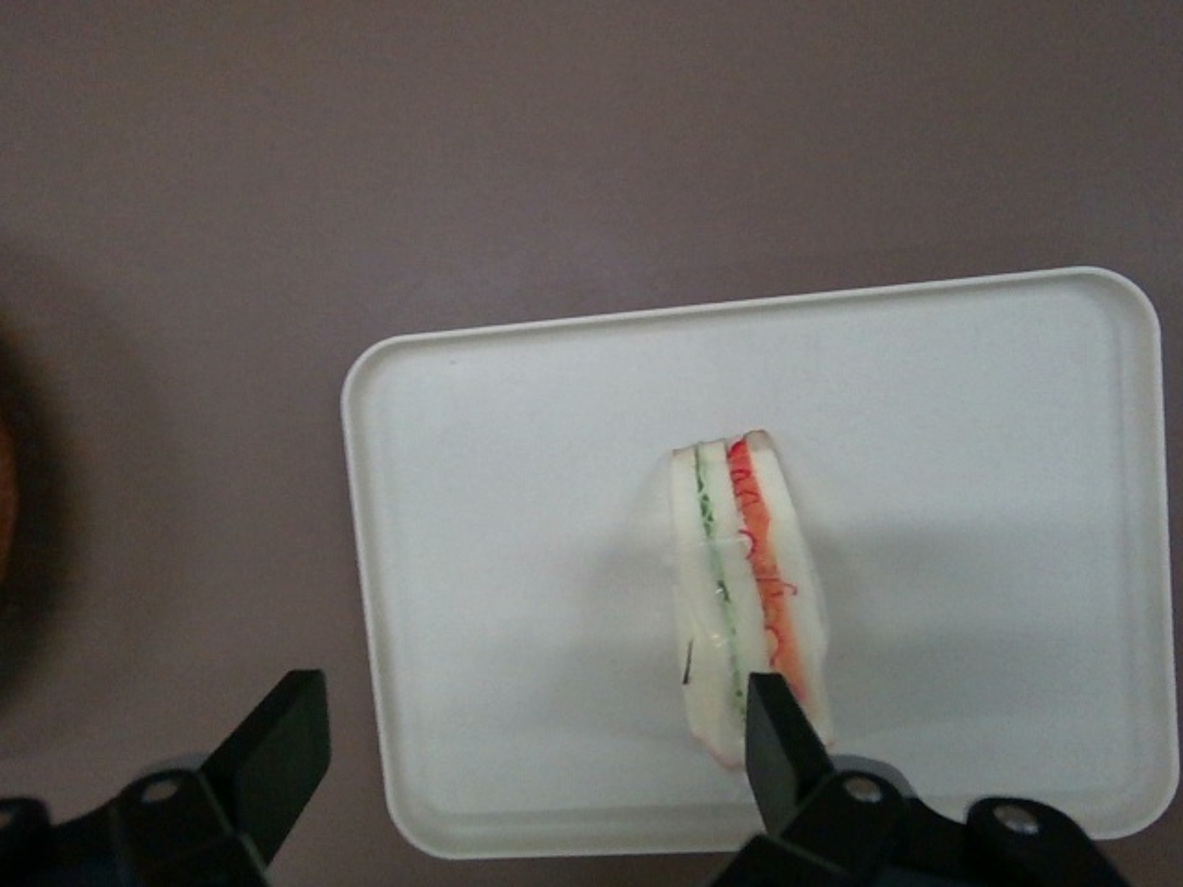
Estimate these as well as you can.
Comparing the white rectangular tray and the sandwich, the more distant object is the white rectangular tray.
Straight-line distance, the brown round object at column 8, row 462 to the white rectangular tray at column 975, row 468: 19 inches.
